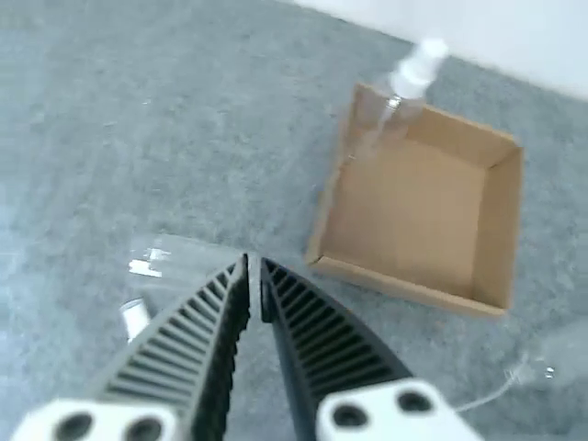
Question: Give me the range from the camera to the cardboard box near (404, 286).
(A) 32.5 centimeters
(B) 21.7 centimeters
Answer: A

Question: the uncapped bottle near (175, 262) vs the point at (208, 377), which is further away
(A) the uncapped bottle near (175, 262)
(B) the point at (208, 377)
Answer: A

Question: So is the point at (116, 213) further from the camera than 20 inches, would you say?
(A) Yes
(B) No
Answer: B

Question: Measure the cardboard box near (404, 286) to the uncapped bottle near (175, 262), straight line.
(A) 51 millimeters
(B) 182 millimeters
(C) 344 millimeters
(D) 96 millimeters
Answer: B

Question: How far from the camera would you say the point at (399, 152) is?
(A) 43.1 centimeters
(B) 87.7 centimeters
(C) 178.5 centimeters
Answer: A

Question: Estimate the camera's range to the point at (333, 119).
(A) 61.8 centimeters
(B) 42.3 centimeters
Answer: B

